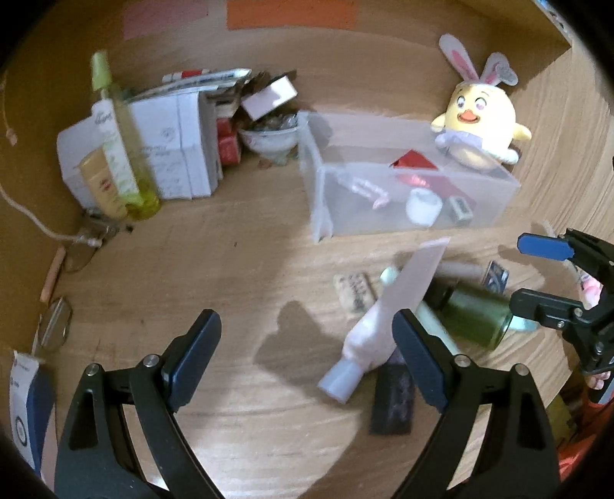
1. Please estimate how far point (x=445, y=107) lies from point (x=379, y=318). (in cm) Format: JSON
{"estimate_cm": 48.6}
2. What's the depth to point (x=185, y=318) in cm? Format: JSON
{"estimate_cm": 16.5}
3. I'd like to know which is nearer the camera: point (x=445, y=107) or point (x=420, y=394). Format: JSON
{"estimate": "point (x=420, y=394)"}
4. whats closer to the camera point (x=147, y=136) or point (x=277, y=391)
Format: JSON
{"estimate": "point (x=277, y=391)"}
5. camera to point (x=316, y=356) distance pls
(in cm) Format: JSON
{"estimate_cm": 15.0}
